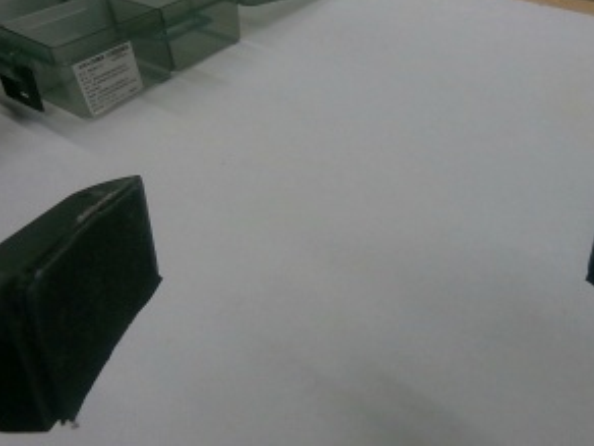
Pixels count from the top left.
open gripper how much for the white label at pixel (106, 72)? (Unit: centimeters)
3.3 centimeters

